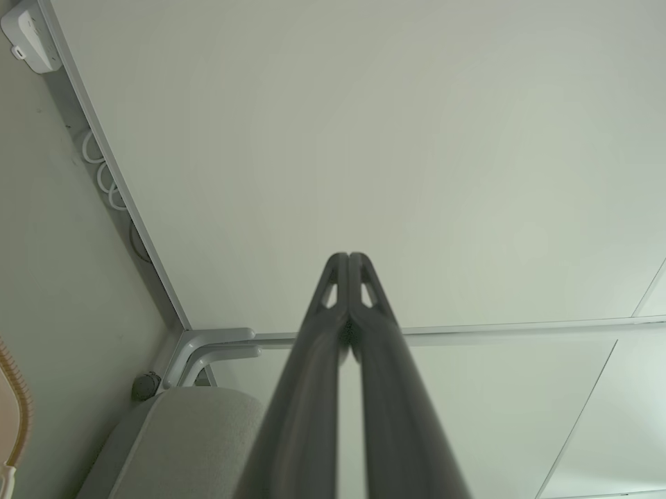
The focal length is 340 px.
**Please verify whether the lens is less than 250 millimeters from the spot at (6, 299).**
no

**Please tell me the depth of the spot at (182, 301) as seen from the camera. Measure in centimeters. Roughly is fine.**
Looks like 86 centimeters.

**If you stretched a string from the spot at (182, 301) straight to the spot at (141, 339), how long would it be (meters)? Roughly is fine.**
Close to 0.12 meters.

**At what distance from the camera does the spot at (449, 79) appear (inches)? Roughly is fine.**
That's 21 inches.

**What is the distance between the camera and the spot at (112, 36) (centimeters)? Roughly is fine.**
52 centimeters.

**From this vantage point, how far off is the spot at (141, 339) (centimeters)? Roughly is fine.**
Looks like 84 centimeters.

